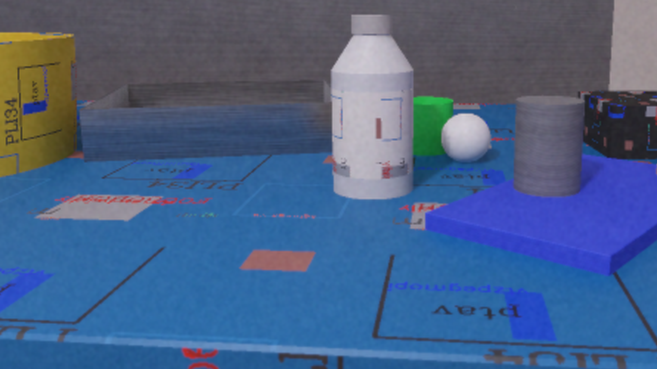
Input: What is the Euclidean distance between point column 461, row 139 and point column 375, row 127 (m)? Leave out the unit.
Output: 0.12
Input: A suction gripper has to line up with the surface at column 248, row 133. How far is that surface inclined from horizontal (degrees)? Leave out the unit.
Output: 90
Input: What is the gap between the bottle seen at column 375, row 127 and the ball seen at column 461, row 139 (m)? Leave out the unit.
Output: 0.07
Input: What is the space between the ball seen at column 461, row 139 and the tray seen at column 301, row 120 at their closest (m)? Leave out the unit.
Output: 0.09
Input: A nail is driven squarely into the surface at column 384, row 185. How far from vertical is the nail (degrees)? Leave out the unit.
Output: 90
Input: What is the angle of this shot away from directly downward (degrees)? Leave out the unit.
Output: 75
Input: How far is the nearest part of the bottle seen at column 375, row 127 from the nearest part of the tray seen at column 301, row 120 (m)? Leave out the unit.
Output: 0.10
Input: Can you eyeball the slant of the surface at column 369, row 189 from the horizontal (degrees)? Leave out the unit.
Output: 90
